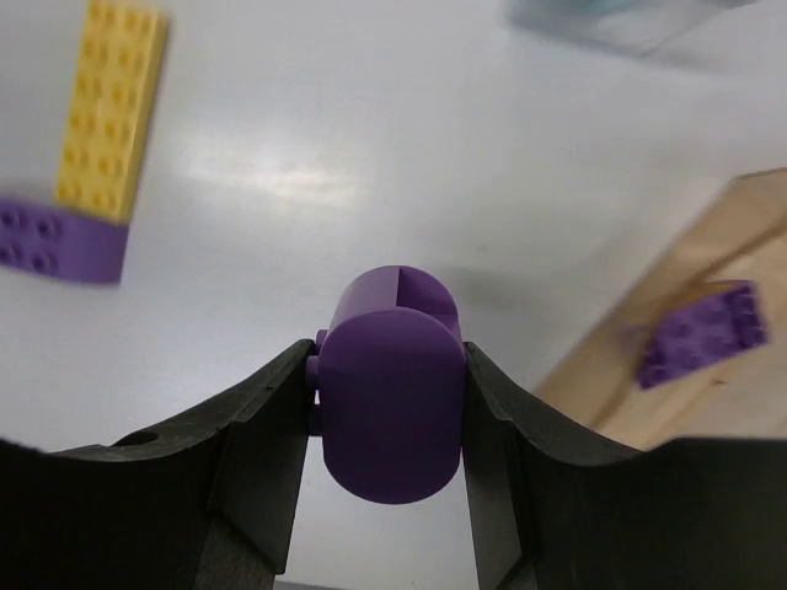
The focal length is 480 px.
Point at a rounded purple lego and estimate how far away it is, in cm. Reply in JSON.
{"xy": [391, 406], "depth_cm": 12.6}
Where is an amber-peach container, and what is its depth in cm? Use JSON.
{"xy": [726, 232], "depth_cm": 23.3}
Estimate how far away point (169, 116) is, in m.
0.225
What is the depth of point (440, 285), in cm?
15.3
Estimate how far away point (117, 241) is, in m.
0.229
